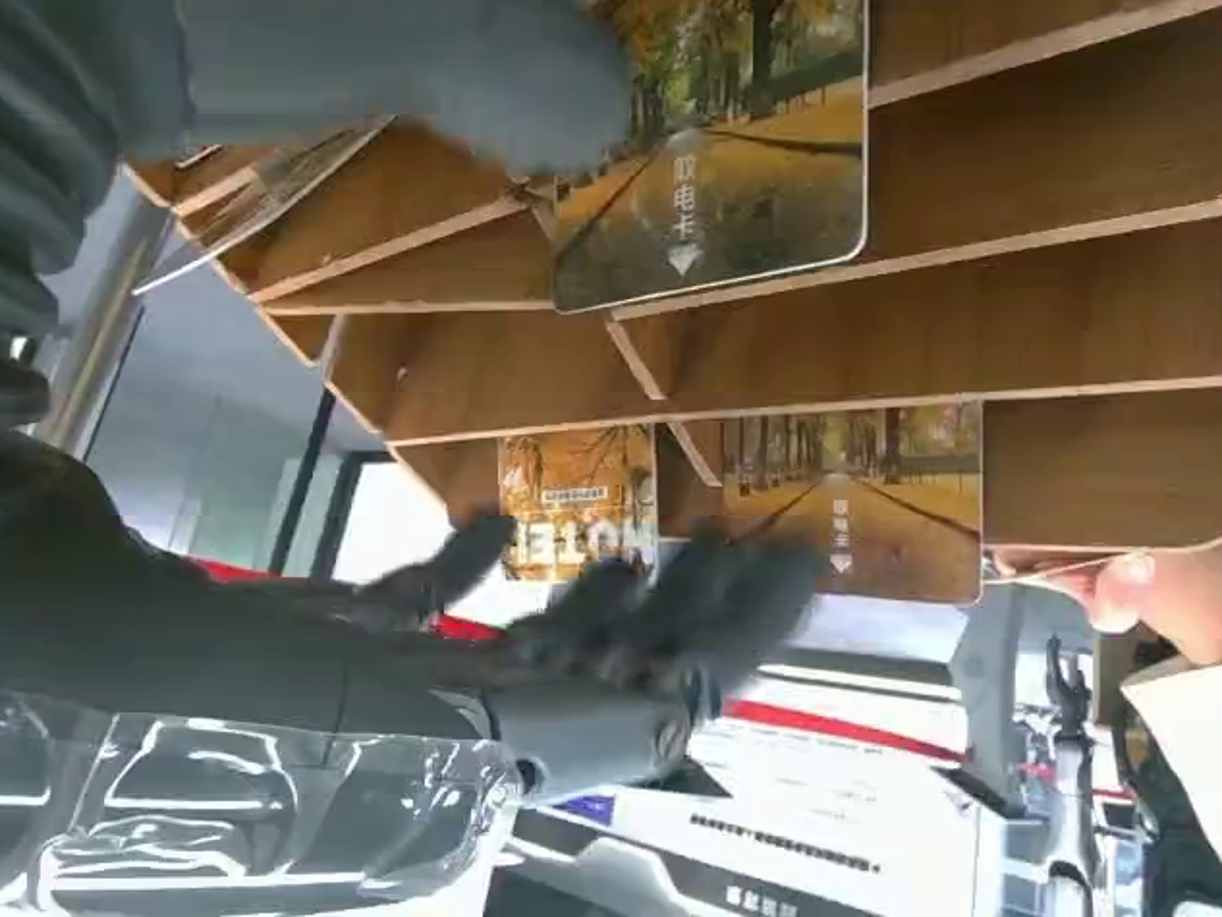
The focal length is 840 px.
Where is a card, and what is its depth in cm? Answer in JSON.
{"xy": [850, 481], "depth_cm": 16.0}
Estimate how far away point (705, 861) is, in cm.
633.9
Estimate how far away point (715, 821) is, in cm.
653.4
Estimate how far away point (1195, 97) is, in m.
0.10
